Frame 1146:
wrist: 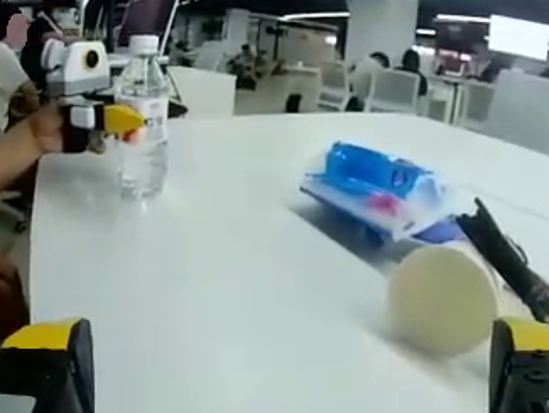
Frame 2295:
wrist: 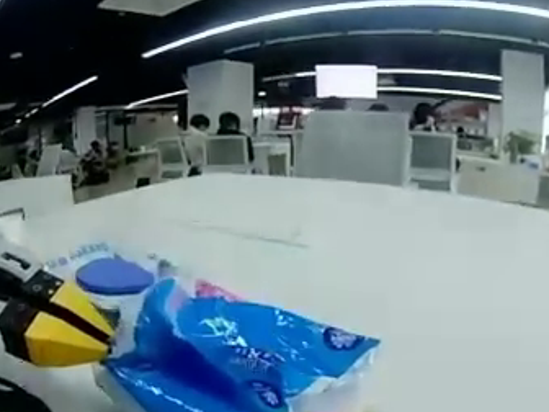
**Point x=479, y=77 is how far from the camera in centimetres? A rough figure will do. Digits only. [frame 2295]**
484

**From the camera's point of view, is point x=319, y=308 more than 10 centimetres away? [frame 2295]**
Yes

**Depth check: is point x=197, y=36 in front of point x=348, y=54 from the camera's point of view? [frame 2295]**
Yes

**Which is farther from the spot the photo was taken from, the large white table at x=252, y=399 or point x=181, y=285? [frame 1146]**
point x=181, y=285

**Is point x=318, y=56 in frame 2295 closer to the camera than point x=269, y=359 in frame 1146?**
No

